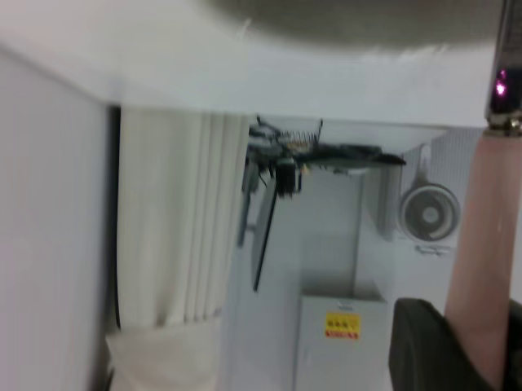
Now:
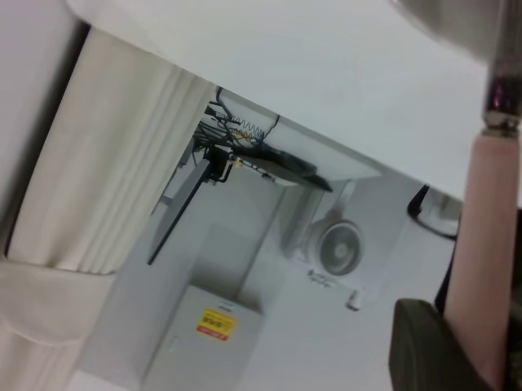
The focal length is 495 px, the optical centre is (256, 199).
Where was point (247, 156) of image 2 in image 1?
[310, 161]
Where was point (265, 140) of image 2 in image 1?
[320, 140]
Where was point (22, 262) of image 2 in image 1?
[135, 329]
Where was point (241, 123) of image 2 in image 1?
[290, 134]
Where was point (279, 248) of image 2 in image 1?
[377, 233]
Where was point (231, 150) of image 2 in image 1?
[294, 160]
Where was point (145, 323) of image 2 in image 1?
[275, 345]
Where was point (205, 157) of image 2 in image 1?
[272, 176]
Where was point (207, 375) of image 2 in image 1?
[351, 377]
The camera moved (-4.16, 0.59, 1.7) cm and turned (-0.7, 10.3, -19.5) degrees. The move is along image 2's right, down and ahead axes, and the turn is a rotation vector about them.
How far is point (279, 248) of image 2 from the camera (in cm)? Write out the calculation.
In image 1: (377, 233)
Lens distortion: small
Corrected for the turn = (377, 233) rotated by (0.7, -10.3, 19.5) degrees = (271, 249)
Disparity in x = 271 - 279 = -8 px, too small to triangulate
Depth by eye ≈ 223.8 cm
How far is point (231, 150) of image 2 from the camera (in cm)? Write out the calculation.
In image 1: (294, 160)
Lens distortion: small
Corrected for the turn = (294, 160) rotated by (0.7, -10.3, 19.5) degrees = (218, 154)
Disparity in x = 218 - 231 = -13 px
Pixels from centre = 218 - 256 = -38 px
Depth = (focal length * move right - pixels from centre * move ahead) / disparity = (495 * (-4.16) - (-38) * 1.7) / (-13) = (-2059.2 - (-64.6)) / (-13) = -1994.6 / (-13) = 153.4 cm
